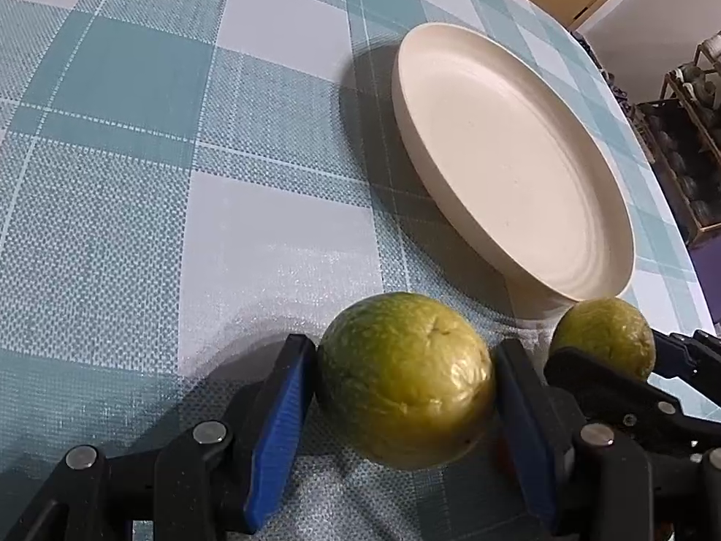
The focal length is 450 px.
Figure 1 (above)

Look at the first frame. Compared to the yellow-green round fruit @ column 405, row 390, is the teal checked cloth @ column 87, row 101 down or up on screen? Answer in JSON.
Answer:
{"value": "up"}
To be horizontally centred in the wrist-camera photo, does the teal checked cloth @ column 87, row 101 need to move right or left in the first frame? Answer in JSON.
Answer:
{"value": "right"}
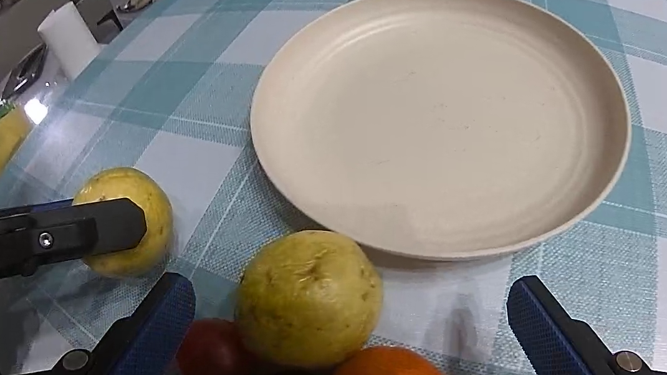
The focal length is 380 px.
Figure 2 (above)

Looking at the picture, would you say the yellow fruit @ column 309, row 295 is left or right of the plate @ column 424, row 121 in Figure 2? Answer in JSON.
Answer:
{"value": "left"}
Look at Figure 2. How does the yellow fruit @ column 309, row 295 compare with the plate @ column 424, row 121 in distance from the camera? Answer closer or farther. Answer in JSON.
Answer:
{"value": "closer"}
